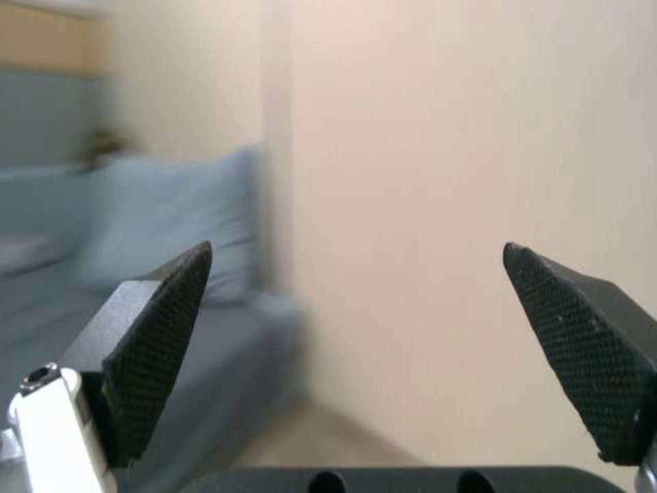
camera-to-point at [52, 231] distance (centimetres)	95.2
closer to viewer the point at [543, 301] vs the point at [79, 189]	point at [543, 301]
the point at [575, 346] to the point at [560, 333] dist (centimetres)	0.5
the point at [560, 333] distance from lens (centimetres)	9.2
distance from camera to the point at [25, 265] (centimetres)	88.8
camera distance the point at [70, 195] minus the point at [575, 346] (centimetres)	93.0
distance between the point at [25, 265] and the point at [79, 189] (centimetres)	22.2
